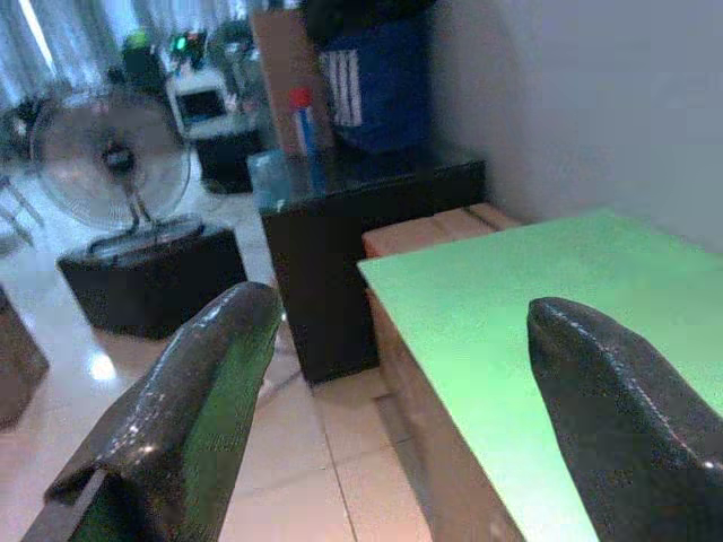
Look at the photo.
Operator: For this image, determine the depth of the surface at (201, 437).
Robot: The surface at (201, 437) sits about 0.067 metres away.
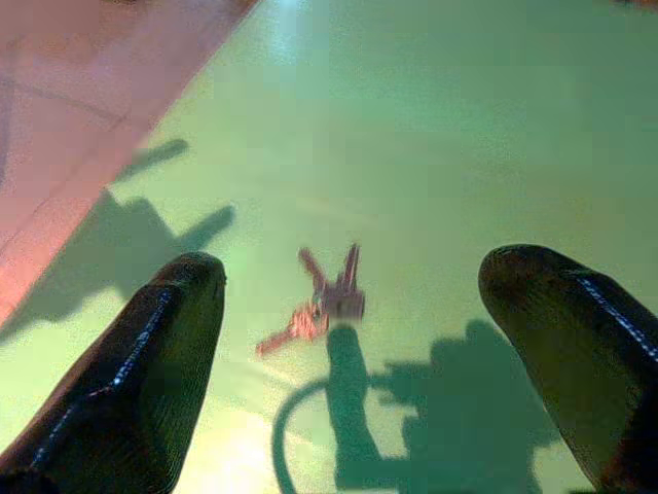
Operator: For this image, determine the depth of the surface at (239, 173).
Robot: The surface at (239, 173) sits about 0.255 metres away.
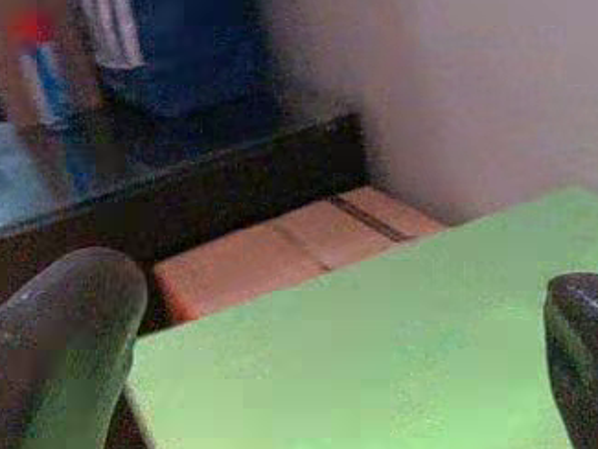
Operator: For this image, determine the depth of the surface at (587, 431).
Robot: The surface at (587, 431) sits about 0.090 metres away.
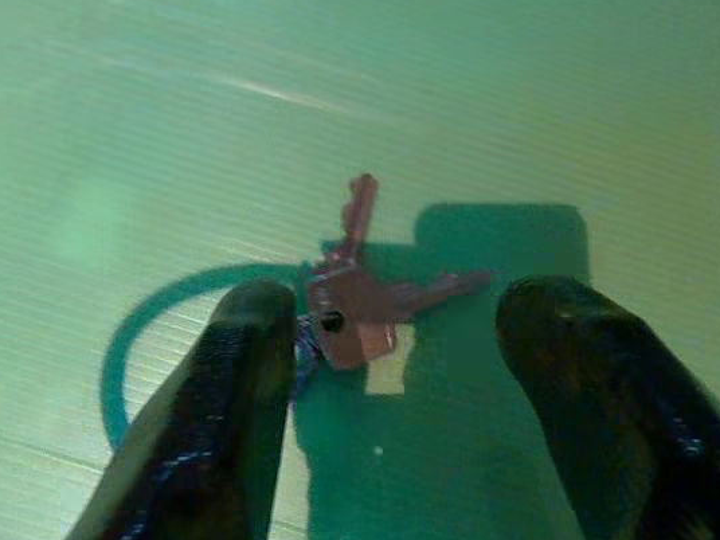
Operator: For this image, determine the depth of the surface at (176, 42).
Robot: The surface at (176, 42) sits about 0.154 metres away.
